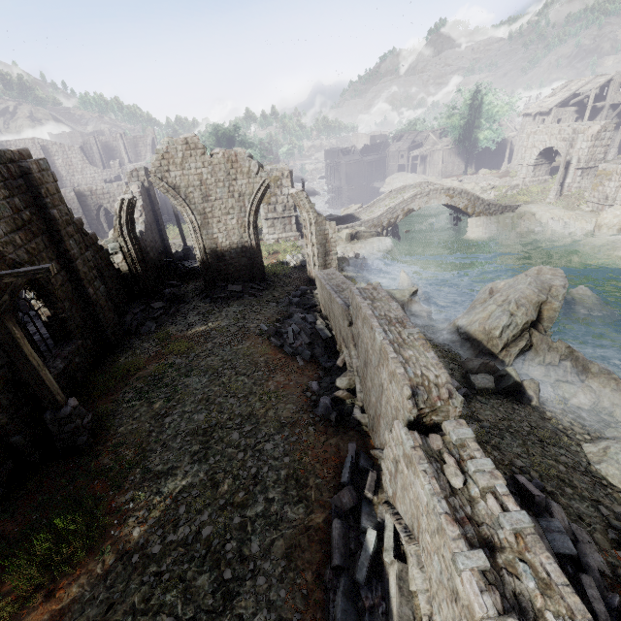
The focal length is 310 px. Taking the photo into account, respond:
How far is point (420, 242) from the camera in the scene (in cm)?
3141

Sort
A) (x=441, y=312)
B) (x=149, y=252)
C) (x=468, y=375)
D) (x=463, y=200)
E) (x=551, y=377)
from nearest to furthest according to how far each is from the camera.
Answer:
(x=468, y=375) < (x=551, y=377) < (x=441, y=312) < (x=149, y=252) < (x=463, y=200)

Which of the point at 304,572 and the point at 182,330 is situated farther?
the point at 182,330

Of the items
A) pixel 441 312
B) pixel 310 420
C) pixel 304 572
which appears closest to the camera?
pixel 304 572

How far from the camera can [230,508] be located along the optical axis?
608 cm

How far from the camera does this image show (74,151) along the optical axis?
4619cm

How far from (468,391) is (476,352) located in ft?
11.0

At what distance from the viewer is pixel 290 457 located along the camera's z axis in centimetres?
702

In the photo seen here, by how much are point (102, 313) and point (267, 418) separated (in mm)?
8630

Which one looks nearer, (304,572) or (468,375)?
(304,572)

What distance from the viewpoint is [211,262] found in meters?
16.7

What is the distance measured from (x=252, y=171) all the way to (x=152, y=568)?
1482cm

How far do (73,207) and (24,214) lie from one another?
1146 inches

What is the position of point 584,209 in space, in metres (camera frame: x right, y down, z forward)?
(25.34, -9.37, 28.70)

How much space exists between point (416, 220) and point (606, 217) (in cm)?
1800

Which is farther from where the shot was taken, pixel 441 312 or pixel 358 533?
pixel 441 312

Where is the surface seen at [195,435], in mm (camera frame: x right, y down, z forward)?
(-2949, 3198, 7965)

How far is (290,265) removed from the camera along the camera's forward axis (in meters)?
21.8

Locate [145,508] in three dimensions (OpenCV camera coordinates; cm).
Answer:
(-335, 402, 629)

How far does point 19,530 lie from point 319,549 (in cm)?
610

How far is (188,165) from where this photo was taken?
14.4 metres

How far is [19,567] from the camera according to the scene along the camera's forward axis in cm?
524

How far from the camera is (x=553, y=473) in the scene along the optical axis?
6535mm
